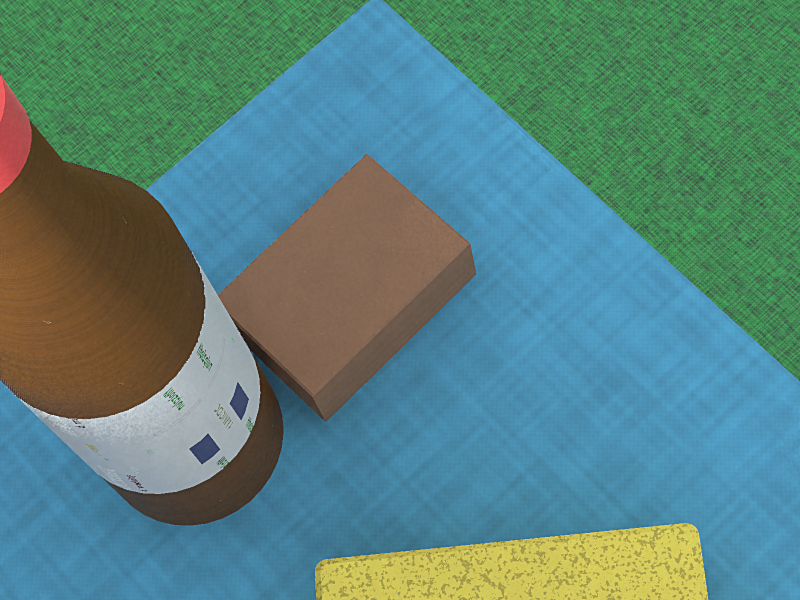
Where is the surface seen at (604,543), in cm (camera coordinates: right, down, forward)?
(6.0, 7.1, 50.4)

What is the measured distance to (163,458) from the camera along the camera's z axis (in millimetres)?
485

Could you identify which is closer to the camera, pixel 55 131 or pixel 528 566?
pixel 528 566

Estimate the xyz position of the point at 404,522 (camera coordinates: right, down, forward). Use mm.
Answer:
(1, 70, 544)

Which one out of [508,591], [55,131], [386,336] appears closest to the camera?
[508,591]

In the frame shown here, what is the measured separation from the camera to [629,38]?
1.40 m

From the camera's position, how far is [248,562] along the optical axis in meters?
0.55

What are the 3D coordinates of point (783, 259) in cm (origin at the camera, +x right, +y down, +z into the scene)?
(29.2, -3.1, 131.2)

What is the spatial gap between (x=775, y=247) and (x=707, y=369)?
791 mm

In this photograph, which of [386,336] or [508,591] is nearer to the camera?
[508,591]

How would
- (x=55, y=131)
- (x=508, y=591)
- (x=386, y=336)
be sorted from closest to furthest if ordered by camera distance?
(x=508, y=591)
(x=386, y=336)
(x=55, y=131)

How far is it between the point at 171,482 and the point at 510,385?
0.385ft

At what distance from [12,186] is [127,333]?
0.07 m

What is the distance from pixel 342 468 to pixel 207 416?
3.29 inches

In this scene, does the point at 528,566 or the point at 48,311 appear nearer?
the point at 48,311

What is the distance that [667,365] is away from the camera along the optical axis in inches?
21.76

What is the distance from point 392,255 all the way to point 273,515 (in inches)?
3.59

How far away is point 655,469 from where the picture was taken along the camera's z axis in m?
0.54

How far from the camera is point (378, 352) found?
55.1 cm

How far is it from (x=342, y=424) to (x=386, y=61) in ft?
0.44

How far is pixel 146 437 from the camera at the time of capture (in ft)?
1.53

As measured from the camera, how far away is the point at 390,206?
0.55m

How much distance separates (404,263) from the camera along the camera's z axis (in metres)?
0.55
